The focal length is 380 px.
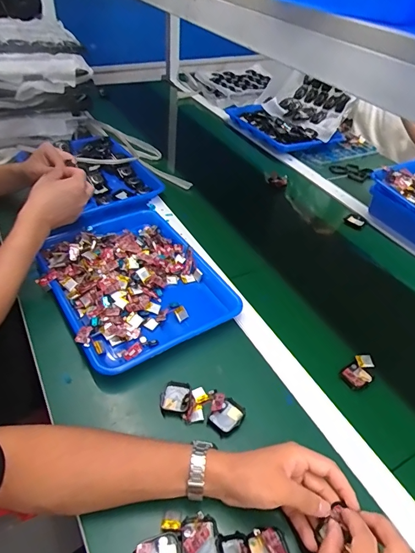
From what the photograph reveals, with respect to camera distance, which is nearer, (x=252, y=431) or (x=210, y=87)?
(x=252, y=431)

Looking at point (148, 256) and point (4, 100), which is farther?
point (4, 100)

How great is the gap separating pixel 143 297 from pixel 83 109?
0.612m

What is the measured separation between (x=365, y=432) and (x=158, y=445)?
0.931ft

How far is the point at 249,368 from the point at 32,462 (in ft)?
0.957

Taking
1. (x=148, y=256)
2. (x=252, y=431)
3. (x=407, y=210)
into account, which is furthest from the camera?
(x=407, y=210)

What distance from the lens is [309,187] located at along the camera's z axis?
4.150 ft

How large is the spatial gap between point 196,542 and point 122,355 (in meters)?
0.247

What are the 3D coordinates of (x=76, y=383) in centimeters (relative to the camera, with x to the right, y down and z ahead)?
(-17.8, 14.5, 51.9)

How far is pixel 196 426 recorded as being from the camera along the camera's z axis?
19.12 inches

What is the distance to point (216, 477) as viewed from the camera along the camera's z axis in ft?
1.264

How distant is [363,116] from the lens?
50.01 inches

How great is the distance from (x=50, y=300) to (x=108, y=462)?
309 mm

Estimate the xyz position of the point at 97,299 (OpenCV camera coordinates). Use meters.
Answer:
(-0.171, 0.036, 0.591)

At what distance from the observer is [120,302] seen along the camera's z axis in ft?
1.979

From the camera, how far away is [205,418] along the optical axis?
1.601 feet

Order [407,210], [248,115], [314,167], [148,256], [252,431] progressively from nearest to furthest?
[252,431], [148,256], [407,210], [314,167], [248,115]

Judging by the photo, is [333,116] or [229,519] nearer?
[229,519]

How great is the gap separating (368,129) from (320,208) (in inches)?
12.02

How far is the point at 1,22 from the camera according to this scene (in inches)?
36.64

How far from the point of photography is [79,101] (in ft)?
3.046

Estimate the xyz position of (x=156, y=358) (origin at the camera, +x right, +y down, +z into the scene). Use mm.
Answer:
(-72, 114, 534)

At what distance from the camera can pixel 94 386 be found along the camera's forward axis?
0.518 metres
